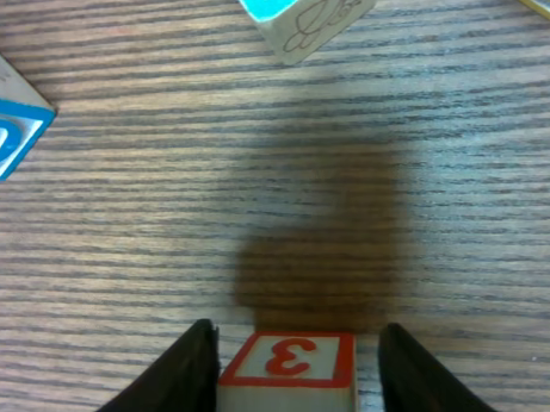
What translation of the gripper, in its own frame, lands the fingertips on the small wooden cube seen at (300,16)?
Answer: 0.002 m to the left; 0.073 m up; 0.020 m forward
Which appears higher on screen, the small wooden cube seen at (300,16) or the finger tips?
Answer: the small wooden cube seen at (300,16)
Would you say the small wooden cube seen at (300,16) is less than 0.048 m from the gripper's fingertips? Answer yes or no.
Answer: no
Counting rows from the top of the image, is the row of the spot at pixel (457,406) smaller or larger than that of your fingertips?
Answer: larger
